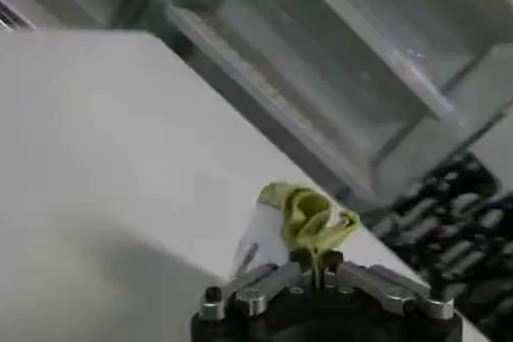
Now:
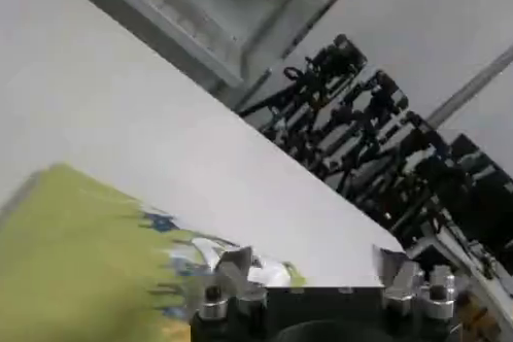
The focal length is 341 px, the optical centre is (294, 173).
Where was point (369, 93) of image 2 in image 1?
[499, 210]
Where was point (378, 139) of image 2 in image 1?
[504, 253]
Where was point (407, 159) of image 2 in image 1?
out of view
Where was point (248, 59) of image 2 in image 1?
[378, 172]
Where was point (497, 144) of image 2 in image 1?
out of view
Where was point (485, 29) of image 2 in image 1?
out of view
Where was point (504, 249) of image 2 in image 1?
out of view
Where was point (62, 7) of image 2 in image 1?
[279, 173]
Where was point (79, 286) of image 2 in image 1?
out of view
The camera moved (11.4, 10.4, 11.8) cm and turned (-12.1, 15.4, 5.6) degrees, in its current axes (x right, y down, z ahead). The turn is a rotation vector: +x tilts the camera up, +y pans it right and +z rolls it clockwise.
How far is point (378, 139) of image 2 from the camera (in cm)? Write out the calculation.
Match in image 1: (504, 253)
Lens distortion: small
Without the rotation = (504, 253) rotated by (12.1, -15.4, -5.6) degrees = (393, 161)
Parallax in y = 161 - 139 = 22 px
Pixels from centre = 161 - 173 = -12 px
Depth = (focal length × move down - pixels from centre × move ahead) / parallax = (341 × 10.4 - (-12) × 11.8) / 22 = (3546.4 - (-141.6)) / 22 = 3688 / 22 = 167.6 cm
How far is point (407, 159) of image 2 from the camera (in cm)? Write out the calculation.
Match in image 1: out of view, so can't triangulate
Estimated depth ≈ 161.0 cm
